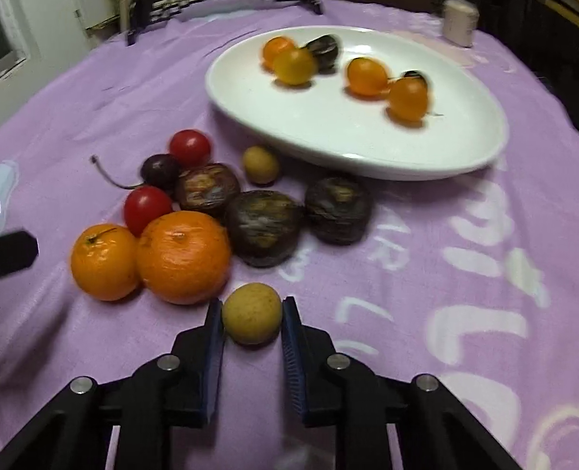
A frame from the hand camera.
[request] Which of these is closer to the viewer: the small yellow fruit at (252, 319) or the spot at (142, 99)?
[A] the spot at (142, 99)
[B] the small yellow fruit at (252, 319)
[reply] B
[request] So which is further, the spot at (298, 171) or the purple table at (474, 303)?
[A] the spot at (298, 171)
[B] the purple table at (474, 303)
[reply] A
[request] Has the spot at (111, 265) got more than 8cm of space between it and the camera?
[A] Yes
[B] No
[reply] A
